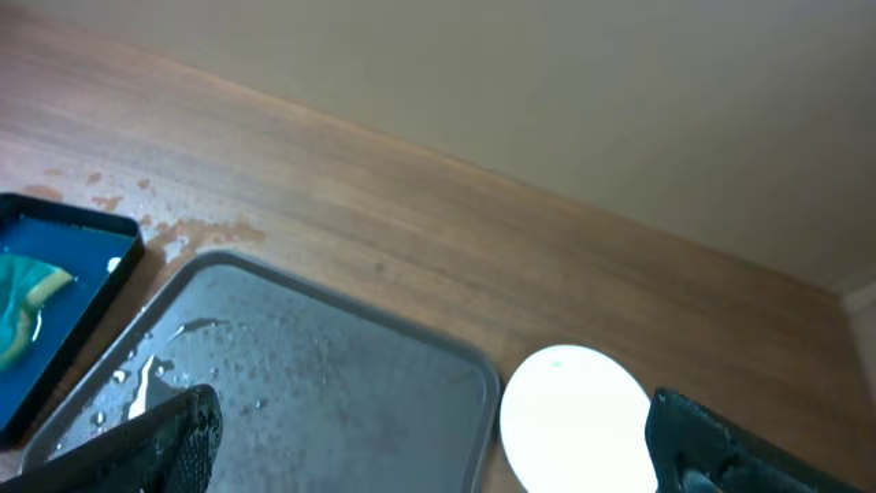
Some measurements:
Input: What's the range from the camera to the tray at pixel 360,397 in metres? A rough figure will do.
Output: 0.49 m.
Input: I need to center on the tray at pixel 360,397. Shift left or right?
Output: Left.
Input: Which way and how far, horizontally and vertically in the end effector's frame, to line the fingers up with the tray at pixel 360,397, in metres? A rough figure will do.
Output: Left: 0.08 m / down: 0.28 m.
